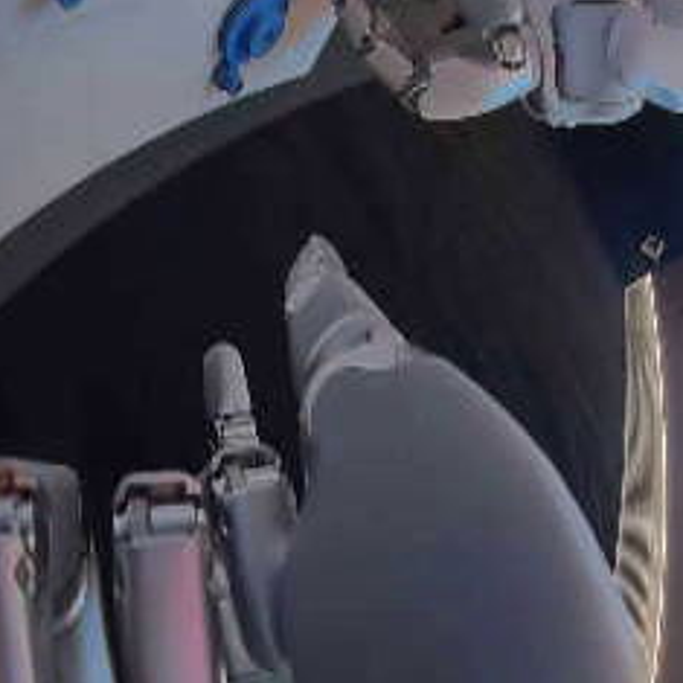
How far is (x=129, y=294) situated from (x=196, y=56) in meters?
0.168

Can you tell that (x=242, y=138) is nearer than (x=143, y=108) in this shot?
No

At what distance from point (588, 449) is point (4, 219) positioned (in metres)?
1.971

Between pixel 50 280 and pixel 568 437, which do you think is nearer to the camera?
pixel 50 280

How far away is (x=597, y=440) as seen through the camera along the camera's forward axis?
1641mm

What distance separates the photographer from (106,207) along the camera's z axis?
309mm

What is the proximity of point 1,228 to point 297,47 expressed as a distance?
0.290 m

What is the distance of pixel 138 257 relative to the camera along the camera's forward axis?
329 millimetres

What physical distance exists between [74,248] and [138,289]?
6.4cm

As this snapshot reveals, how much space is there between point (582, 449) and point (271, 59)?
5.652 feet

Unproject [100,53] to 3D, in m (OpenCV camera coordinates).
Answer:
(-0.126, -0.130, 0.171)

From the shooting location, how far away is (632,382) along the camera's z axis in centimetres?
212.6

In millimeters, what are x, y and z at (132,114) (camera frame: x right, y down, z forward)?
(-139, -129, 233)

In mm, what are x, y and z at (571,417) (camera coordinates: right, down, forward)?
(969, 223, 1471)

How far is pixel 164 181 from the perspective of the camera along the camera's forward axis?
1.181 feet

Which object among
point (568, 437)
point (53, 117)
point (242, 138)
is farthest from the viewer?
point (568, 437)

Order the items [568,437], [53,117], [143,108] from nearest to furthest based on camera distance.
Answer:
1. [53,117]
2. [143,108]
3. [568,437]

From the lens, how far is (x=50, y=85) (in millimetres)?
155

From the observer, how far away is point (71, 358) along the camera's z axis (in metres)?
0.270

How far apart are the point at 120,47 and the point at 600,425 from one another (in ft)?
7.053

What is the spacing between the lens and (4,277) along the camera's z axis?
228 millimetres

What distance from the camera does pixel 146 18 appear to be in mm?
182
